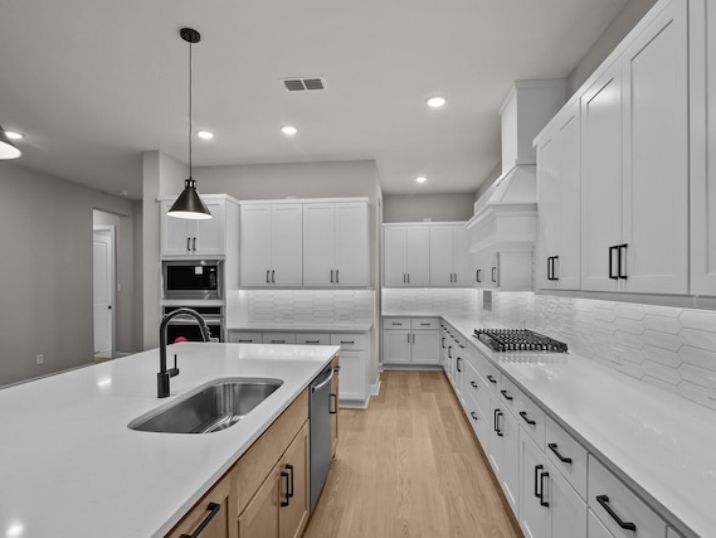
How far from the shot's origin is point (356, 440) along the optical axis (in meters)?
3.38

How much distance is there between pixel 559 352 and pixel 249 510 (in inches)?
88.2

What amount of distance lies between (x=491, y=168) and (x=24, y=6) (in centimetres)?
471

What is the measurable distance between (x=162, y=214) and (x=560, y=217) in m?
3.98

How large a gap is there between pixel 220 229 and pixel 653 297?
12.8 feet

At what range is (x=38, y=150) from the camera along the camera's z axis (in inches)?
172

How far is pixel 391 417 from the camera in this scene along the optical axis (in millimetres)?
3946

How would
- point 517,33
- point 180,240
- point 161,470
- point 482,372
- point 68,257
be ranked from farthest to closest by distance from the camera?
point 68,257
point 180,240
point 482,372
point 517,33
point 161,470

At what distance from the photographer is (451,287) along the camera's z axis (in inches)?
237

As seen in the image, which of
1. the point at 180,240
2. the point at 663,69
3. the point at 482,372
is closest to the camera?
the point at 663,69

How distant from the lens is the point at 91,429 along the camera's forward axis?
1241 millimetres

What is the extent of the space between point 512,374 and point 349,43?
2246 millimetres

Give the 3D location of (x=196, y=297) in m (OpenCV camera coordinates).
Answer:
(-1.80, 0.32, 4.18)

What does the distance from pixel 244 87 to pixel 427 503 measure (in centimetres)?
330

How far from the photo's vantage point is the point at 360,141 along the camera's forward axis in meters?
4.07

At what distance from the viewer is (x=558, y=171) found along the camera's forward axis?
88.1 inches

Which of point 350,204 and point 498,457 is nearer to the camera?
point 498,457

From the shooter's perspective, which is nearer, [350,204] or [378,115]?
[378,115]

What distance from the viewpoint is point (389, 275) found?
6161mm

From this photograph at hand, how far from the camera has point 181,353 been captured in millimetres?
2553

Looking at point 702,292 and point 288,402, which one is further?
point 288,402

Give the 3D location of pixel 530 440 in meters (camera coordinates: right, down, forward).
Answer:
(0.85, 0.84, 1.84)

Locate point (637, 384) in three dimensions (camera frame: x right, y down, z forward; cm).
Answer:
(138, 57, 183)
